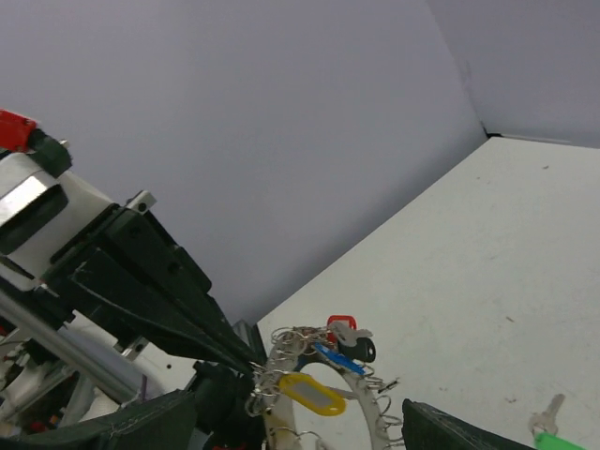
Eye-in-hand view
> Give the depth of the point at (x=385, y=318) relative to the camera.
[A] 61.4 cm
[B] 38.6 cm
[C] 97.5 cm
A
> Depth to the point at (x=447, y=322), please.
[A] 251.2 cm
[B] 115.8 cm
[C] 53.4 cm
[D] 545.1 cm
C
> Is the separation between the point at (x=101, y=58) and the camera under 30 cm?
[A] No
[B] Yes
A
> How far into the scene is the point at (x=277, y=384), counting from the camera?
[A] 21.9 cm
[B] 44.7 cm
A
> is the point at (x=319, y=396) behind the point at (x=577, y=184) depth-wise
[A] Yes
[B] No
B
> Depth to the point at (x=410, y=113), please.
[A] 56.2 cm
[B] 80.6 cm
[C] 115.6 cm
B
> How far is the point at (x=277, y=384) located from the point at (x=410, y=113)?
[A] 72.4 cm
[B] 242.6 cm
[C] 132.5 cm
A
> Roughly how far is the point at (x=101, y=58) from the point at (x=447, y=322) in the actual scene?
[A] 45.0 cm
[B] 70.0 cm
B
